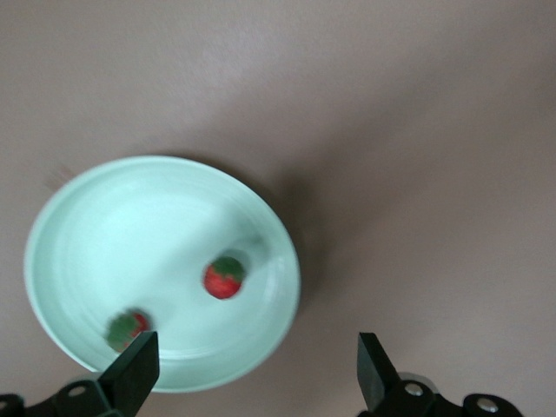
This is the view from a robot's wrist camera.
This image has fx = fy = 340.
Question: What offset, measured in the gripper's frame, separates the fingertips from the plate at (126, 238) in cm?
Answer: 10.9 centimetres to the left, then 3.3 centimetres up, then 9.8 centimetres forward.

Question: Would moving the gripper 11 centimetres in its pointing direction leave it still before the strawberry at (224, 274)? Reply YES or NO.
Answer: NO.

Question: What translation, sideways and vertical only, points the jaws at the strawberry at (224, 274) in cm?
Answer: 3.1 centimetres to the left, then 0.9 centimetres up.

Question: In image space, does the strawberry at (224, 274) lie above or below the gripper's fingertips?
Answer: Above.

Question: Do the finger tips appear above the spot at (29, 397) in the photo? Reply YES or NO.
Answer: YES.

